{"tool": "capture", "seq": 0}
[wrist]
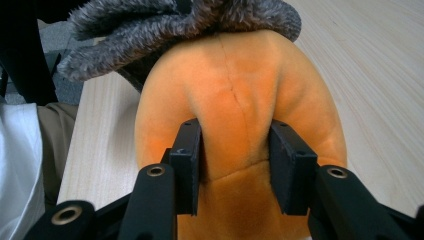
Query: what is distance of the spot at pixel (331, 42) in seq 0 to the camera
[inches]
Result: About 11.7 inches
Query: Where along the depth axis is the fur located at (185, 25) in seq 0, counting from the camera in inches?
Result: About 4.2 inches
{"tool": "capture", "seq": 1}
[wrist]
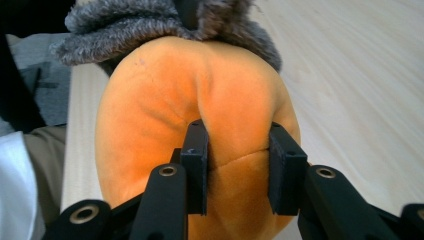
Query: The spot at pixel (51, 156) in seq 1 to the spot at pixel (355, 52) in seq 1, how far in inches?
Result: About 15.7 inches
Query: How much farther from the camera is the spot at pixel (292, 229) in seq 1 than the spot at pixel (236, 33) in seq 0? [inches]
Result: 2.0 inches
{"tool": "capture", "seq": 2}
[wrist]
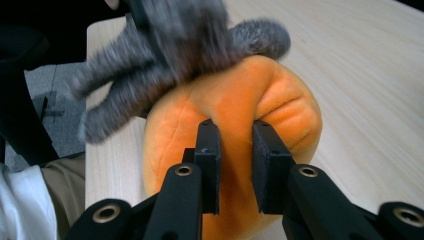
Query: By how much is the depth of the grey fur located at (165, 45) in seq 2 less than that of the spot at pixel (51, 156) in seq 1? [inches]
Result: 6.8 inches
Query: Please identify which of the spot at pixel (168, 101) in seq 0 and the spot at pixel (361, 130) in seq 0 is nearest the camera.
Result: The spot at pixel (168, 101) in seq 0
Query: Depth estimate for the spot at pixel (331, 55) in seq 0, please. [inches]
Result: About 11.0 inches
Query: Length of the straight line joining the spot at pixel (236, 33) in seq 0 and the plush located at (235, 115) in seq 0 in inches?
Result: About 1.5 inches
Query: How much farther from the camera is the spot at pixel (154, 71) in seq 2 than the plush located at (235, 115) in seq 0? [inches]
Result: 0.9 inches
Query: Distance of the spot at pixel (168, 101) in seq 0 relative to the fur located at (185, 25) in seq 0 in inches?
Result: About 1.6 inches
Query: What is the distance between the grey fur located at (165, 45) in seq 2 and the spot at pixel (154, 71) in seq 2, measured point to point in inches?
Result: About 0.8 inches
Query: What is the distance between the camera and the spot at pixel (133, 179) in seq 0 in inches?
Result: About 6.5 inches
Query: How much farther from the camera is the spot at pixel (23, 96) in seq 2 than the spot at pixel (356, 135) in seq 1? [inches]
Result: 6.0 inches
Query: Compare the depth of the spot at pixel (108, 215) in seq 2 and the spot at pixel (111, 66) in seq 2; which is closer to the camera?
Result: The spot at pixel (108, 215) in seq 2
